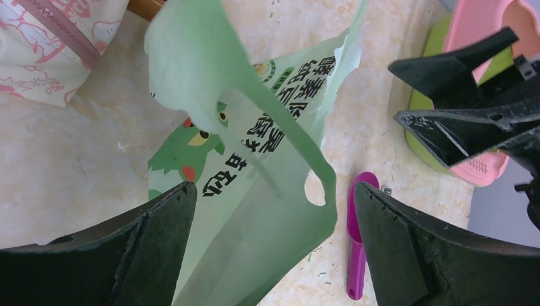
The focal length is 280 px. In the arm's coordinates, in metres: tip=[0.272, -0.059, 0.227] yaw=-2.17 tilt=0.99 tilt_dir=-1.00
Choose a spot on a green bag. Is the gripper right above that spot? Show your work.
Green bag: at (269, 239)
Spot straight below the gripper: (183, 170)
Gap right in the image ≈ -0.009 m, ignoring height (the point only appears right of the landing spot because of the viewpoint)
Gap up in the image ≈ -0.024 m
Image right, in the arm's axes = (cos(yaw), sin(yaw)) = (cos(-2.17), sin(-2.17)) = (-0.564, -0.826)
Image up, in the arm's axes = (-sin(yaw), cos(yaw)) = (0.826, -0.564)
Move = gap right × image right + gap up × image up = -0.009 × (-0.564, -0.826) + (-0.024) × (0.826, -0.564) = (-0.015, 0.021) m
New position = tip + move = (0.272, -0.059) + (-0.015, 0.021) = (0.257, -0.038) m
Length of the move = √((-0.015)² + 0.021²) = 0.026 m
Lined up (within 0.02 m)? 0.026 ≥ 0.02, so no
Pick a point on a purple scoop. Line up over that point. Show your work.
Purple scoop: at (356, 259)
Spot straight below the gripper: (183, 170)
Gap right in the image ≈ 0.290 m
Gap up in the image ≈ -0.159 m
Image right, in the arm's axes = (cos(yaw), sin(yaw)) = (cos(-2.17), sin(-2.17)) = (-0.564, -0.826)
Image up, in the arm's axes = (-sin(yaw), cos(yaw)) = (0.826, -0.564)
Move = gap right × image right + gap up × image up = 0.290 × (-0.564, -0.826) + (-0.159) × (0.826, -0.564) = (-0.295, -0.150) m
New position = tip + move = (0.272, -0.059) + (-0.295, -0.150) = (-0.023, -0.209) m
Length of the move = √((-0.295)² + (-0.150)²) = 0.331 m
Already lined up (within 0.02 m)? 0.331 ≥ 0.02, so no
